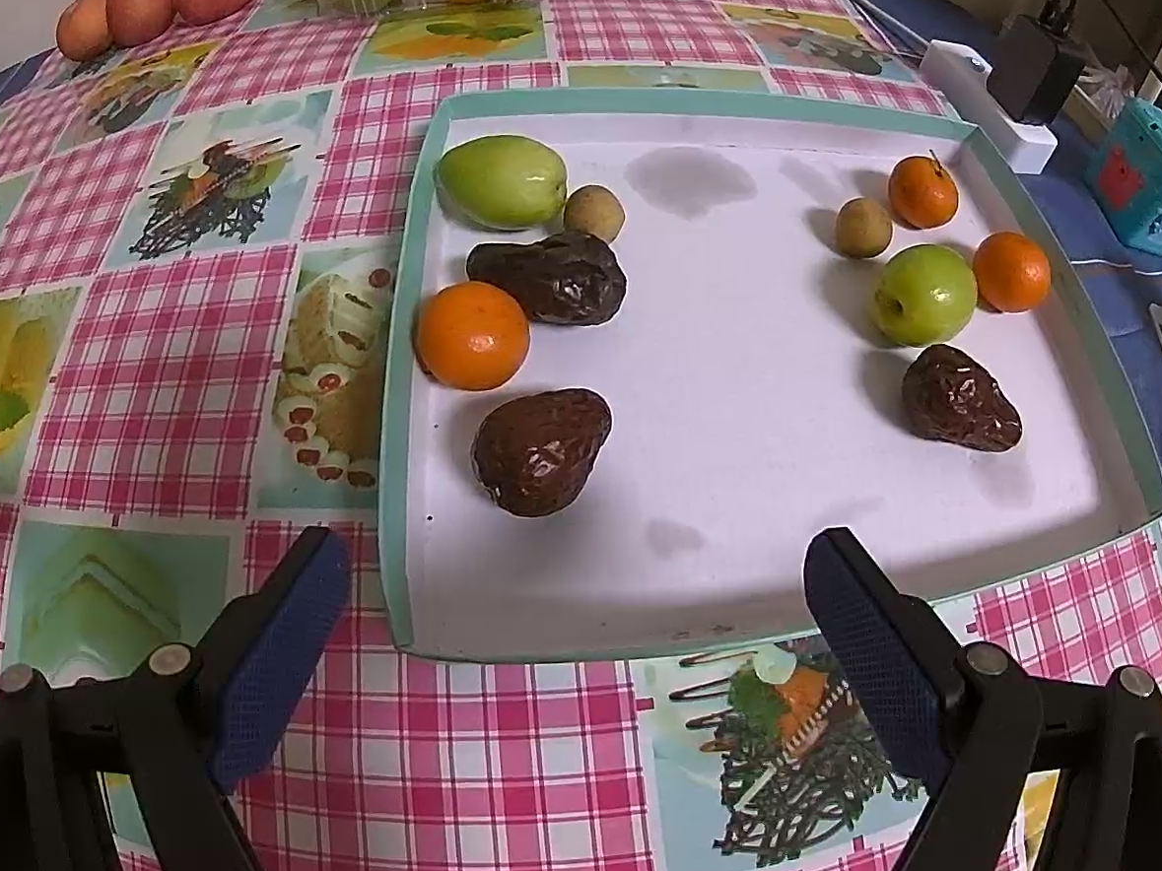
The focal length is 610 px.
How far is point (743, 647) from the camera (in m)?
0.163
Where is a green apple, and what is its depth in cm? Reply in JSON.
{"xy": [922, 301], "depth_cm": 19.5}
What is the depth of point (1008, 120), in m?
0.291
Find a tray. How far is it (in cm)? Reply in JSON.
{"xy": [742, 368], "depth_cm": 21.3}
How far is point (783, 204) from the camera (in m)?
0.260
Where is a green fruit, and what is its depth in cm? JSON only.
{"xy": [502, 181], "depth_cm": 21.9}
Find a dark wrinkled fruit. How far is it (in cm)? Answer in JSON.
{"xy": [534, 453], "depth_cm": 16.5}
